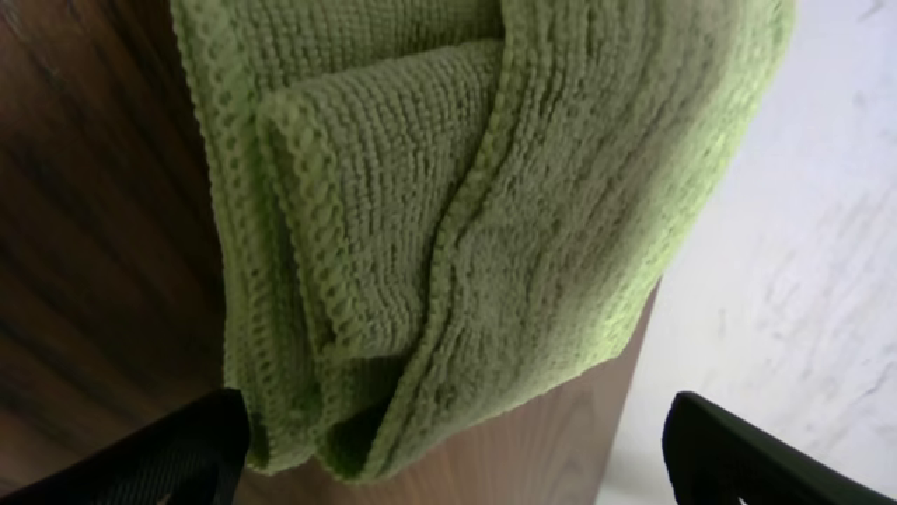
Prompt: Which vertical adjustment, up or down in the camera picture, aims the jaws straight at the green fabric at <471, 147>?
Response: Up, in the image.

Prompt: In the direction the gripper is pointing, how far off is the green fabric at <471, 147>? Report lengths in inches.
Response: 0.3 inches from the fingertips.

